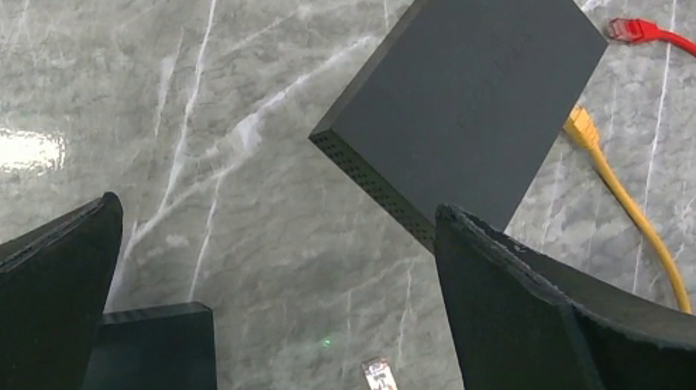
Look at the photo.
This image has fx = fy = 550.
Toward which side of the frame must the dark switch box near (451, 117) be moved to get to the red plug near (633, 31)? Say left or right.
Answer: right
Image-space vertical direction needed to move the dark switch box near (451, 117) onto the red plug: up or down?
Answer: up
